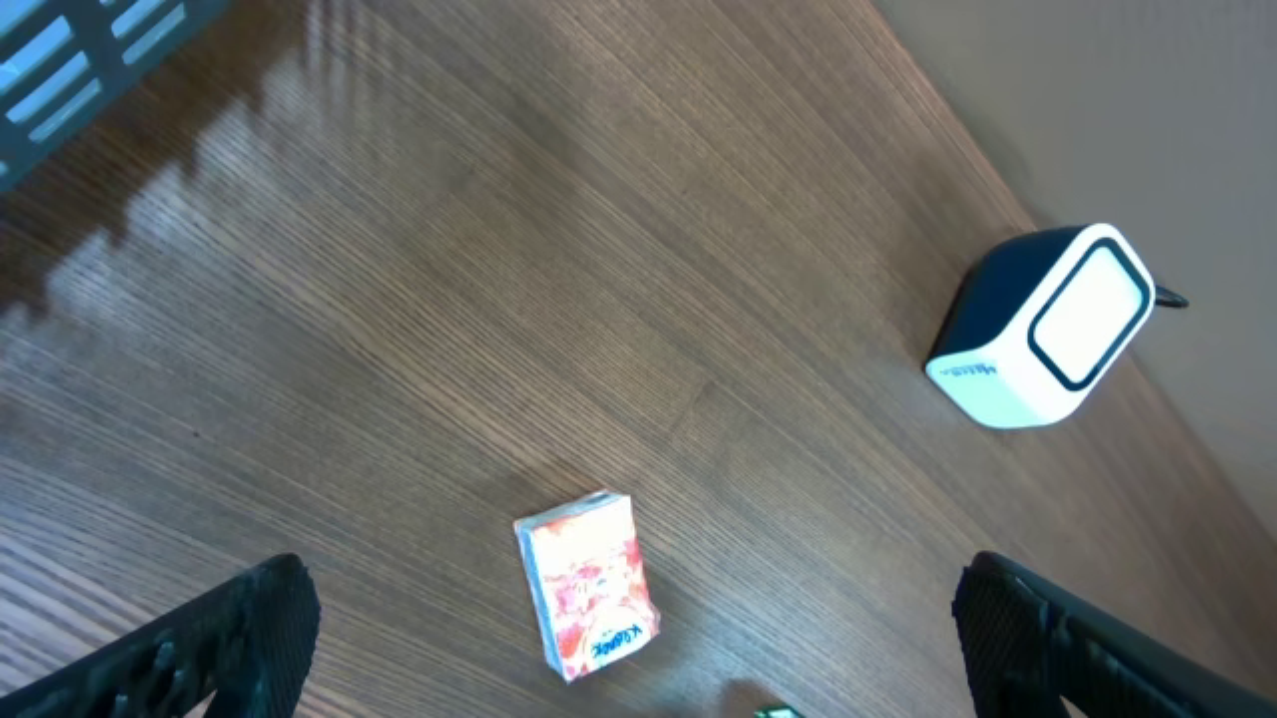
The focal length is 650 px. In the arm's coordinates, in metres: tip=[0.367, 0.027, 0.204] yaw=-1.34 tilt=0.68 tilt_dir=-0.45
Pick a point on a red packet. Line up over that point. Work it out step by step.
Red packet: pixel (579, 541)
Going straight down, the gripper lands at: (415, 460)
Offset right in the picture: about 0.067 m
Offset up in the picture: about -0.036 m
Picture right, in the arm's axes = (cos(yaw), sin(yaw)) = (cos(-1.34), sin(-1.34)) = (0.229, -0.973)
Picture up, in the arm's axes = (-sin(yaw), cos(yaw)) = (0.973, 0.229)
Move = offset right * picture right + offset up * picture up = 0.067 * (0.229, -0.973) + (-0.036) * (0.973, 0.229) = (-0.020, -0.073) m
Goal = tip + move = (0.367, 0.027) + (-0.020, -0.073) = (0.347, -0.046) m
Length of the move = sqrt((-0.020)^2 + (-0.073)^2) = 0.076 m
Lined up already (within 0.02 m)? 0.076 >= 0.02, so no
